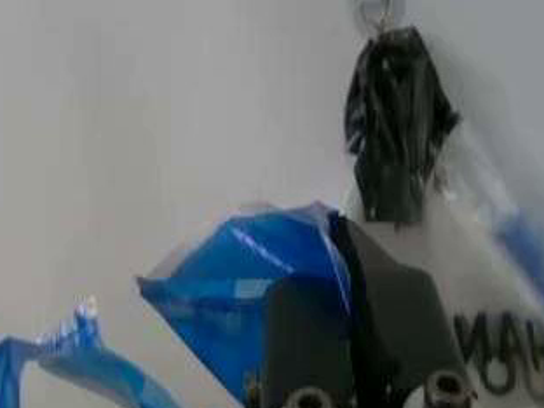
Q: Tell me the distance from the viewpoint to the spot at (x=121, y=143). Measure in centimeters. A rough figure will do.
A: 55 cm
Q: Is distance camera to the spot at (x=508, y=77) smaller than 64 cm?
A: Yes
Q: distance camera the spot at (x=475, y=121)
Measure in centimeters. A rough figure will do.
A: 41 cm
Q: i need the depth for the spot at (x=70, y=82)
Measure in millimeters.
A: 561 mm
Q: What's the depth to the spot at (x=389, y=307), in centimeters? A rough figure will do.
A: 11 cm
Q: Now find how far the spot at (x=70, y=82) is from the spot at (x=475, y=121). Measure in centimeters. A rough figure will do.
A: 38 cm
